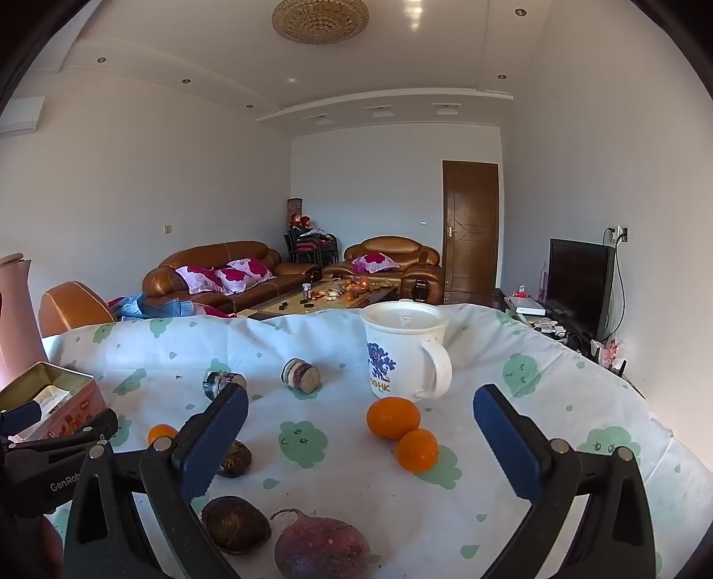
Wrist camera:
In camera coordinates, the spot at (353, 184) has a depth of 417 cm.
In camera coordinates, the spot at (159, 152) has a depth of 197 cm.
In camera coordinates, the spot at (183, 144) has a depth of 225 cm.
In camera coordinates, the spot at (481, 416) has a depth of 10 cm.
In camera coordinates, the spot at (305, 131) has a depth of 403 cm.
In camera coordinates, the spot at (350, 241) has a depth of 439 cm.
